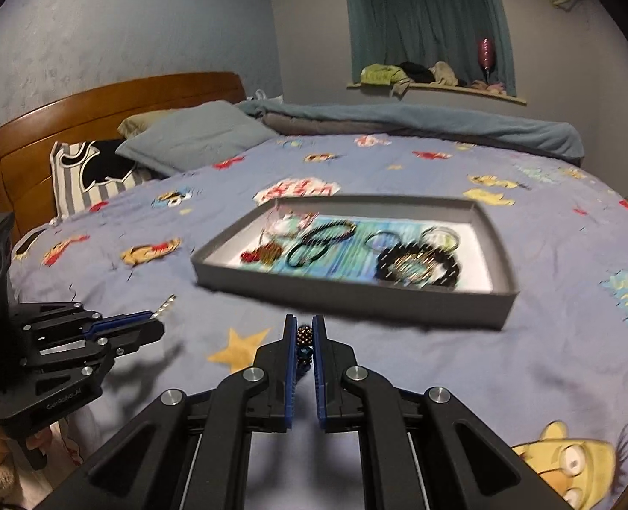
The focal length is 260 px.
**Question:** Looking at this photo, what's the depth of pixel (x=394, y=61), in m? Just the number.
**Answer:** 2.066

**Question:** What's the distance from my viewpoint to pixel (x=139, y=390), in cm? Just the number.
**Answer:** 15.3

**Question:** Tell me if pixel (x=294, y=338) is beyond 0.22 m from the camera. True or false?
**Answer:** False

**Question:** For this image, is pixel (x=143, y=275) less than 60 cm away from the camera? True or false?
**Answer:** True

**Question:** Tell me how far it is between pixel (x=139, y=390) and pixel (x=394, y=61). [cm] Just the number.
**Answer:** 299.6

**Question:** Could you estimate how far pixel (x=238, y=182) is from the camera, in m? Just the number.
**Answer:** 0.592

